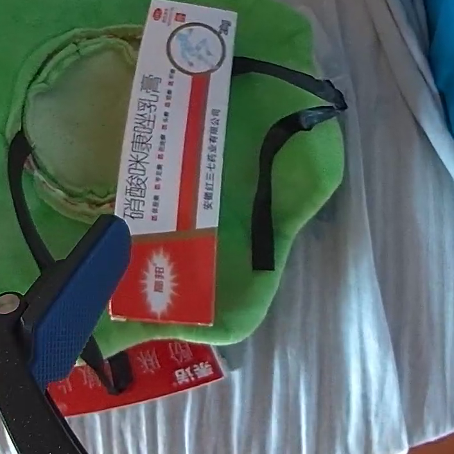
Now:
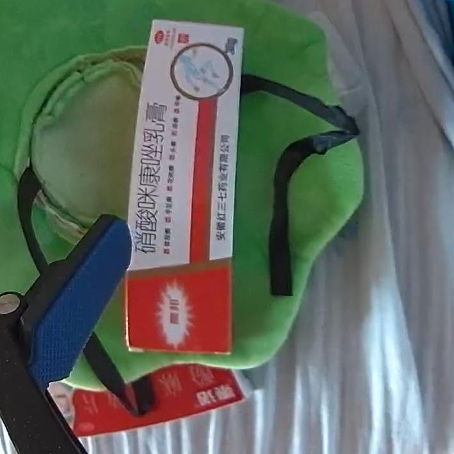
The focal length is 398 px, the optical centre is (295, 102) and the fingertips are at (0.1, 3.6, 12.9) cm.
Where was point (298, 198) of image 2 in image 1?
[282, 177]
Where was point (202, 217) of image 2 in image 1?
[191, 186]
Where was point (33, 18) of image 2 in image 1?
out of view
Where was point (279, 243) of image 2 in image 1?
[262, 218]
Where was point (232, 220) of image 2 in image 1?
[219, 191]
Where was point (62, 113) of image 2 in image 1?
[56, 82]
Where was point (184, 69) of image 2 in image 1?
[180, 45]
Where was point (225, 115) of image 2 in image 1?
[216, 90]
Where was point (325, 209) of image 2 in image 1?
[307, 189]
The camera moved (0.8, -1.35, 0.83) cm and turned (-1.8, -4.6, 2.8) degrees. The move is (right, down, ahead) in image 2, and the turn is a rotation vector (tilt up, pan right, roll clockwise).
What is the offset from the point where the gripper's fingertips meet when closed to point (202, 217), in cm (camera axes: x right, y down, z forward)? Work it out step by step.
In image 1: (191, 186)
Lens distortion: too large to triangulate
Depth by eye ≈ 13.8 cm
Right of the camera ≈ -3.4 cm
Down from the camera ≈ 4.2 cm
Offset = (right, down, depth) − fingertips = (-3.4, 4.2, 13.8) − (0.1, 3.6, 12.9) = (-3.5, 0.6, 0.9) cm
Between the fingers? maybe
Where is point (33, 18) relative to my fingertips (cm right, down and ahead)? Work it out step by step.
In image 1: out of view, so can't triangulate
Depth by eye ≈ 14.6 cm
Right of the camera ≈ -11.7 cm
Down from the camera ≈ -3.7 cm
Offset = (right, down, depth) − fingertips = (-11.7, -3.7, 14.6) − (0.1, 3.6, 12.9) = (-11.8, -7.3, 1.7) cm
Between the fingers? no
